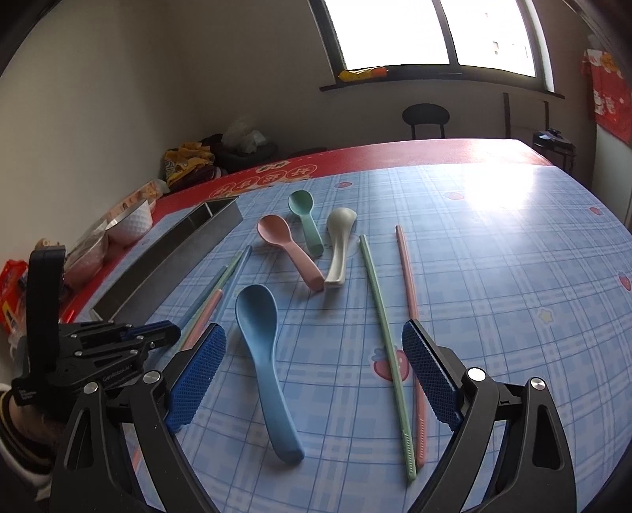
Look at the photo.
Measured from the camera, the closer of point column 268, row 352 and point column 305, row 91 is point column 268, row 352.
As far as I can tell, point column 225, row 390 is 0.158 m from the camera.
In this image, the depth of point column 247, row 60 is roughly 0.976 m.
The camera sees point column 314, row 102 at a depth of 1.093 m.
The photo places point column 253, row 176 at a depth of 0.599 m.
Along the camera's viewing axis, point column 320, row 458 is 0.107 m out.
